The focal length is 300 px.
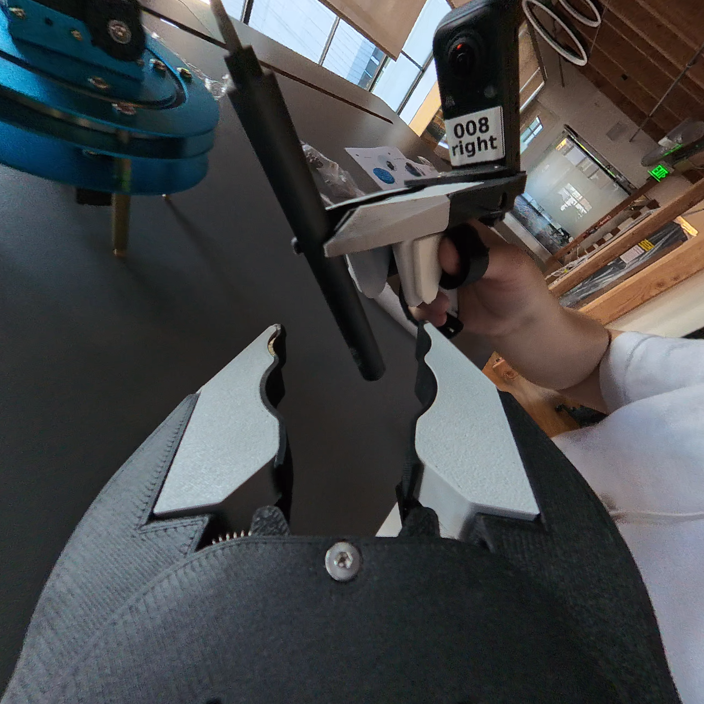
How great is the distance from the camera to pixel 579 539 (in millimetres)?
56

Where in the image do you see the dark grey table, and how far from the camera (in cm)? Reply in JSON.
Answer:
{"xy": [110, 342], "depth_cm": 14.1}

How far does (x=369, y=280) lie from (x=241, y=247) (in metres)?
0.105

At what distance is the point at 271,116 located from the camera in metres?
0.101

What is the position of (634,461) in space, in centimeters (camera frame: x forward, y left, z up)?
(21.2, -19.9, -7.7)

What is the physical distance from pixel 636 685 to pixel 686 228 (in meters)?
6.831

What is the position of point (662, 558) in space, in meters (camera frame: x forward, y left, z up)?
(0.166, -0.171, -0.114)

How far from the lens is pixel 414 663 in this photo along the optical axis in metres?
0.040

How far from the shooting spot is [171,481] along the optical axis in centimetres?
6.7

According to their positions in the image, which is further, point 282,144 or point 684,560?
point 684,560

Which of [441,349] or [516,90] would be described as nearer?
[441,349]

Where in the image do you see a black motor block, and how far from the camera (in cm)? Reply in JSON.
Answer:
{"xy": [110, 27], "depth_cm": 11.5}

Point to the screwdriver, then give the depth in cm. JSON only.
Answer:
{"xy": [289, 155], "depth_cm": 10.9}

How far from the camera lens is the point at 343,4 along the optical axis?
337.5 centimetres

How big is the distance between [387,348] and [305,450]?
0.120 m

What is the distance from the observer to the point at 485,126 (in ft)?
0.644

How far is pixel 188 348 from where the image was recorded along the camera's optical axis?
0.525 ft

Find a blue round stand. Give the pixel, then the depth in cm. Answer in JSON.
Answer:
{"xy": [90, 120], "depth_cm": 10.8}

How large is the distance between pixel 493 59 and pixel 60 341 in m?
0.265

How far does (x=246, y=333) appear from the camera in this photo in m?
0.186

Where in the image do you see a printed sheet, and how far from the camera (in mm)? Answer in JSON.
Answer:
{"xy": [386, 166], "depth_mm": 532}

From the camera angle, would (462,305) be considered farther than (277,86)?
Yes
